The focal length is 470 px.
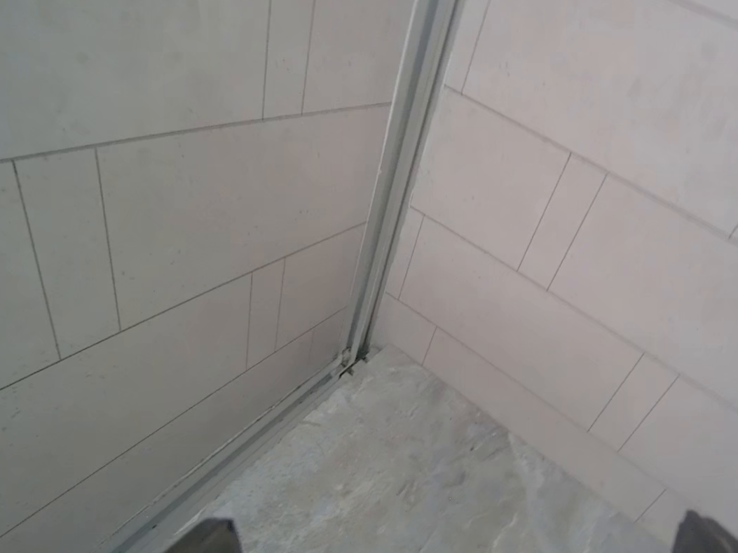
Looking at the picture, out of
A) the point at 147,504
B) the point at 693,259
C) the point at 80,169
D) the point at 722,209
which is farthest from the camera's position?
the point at 147,504

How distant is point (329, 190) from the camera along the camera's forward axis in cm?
40.7

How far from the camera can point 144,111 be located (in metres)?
0.265

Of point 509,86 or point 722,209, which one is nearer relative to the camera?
point 722,209

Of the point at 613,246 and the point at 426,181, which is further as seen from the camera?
the point at 426,181

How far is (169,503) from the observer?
446 mm

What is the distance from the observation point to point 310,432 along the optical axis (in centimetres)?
50.8

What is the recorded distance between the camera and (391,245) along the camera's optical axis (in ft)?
1.750

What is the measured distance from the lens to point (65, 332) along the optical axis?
301 millimetres

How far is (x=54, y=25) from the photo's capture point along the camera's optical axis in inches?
8.71

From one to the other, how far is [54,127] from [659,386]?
534 mm

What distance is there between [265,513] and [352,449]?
9.7cm

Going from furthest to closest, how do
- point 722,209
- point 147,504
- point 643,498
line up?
point 643,498, point 147,504, point 722,209

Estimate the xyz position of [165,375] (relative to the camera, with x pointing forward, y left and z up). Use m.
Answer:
(0.380, 0.142, -0.067)

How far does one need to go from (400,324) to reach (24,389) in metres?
0.381

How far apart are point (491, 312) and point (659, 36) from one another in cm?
32.4

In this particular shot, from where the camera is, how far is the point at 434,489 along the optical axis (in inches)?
18.86

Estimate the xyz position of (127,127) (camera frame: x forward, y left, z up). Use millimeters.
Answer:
(264, 117, 71)

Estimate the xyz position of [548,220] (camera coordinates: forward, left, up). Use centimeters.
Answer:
(48.1, -19.6, 5.6)

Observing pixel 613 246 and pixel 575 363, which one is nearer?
pixel 613 246

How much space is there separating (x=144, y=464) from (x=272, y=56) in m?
0.308

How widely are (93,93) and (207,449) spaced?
31.7 cm

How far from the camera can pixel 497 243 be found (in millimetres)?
531
